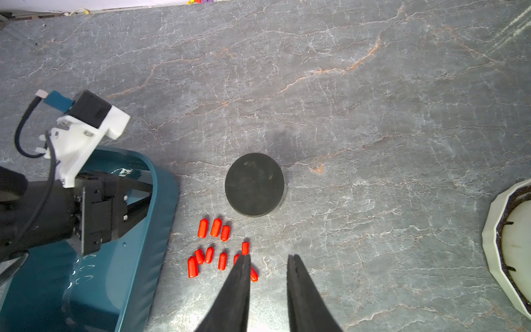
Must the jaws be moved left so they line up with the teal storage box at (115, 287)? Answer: Yes.
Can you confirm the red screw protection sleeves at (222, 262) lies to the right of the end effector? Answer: No.
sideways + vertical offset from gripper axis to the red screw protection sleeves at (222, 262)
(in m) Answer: It's 0.060 m to the left and 0.134 m down.
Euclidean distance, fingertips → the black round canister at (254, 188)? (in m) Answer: 0.118 m, roughly.
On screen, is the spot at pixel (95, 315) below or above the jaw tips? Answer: The spot at pixel (95, 315) appears below the jaw tips in the picture.
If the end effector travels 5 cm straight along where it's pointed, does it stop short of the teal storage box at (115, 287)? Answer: Yes.
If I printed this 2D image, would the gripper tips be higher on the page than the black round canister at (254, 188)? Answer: No.
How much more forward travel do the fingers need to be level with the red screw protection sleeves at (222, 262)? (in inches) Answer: I'd say 4.0 in.
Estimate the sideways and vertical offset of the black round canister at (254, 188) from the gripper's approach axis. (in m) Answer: To center the black round canister at (254, 188) on the tool axis, the gripper moves 0.015 m to the left and 0.031 m down.
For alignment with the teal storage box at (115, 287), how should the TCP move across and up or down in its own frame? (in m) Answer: The sideways and vertical offset from the gripper's axis to the teal storage box at (115, 287) is 0.217 m to the left and 0.181 m down.
